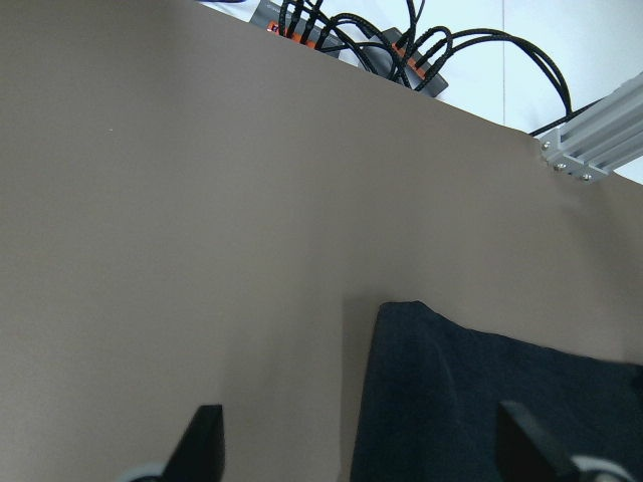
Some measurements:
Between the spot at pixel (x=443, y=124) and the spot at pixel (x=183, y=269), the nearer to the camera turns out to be the spot at pixel (x=183, y=269).
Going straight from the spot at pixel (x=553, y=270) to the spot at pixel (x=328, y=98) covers 244 mm.
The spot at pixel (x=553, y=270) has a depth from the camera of 409 mm.
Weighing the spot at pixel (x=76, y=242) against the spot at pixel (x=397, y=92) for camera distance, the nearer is the spot at pixel (x=76, y=242).
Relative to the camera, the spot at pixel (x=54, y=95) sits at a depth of 306 mm.
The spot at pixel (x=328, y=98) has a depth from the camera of 382 mm.
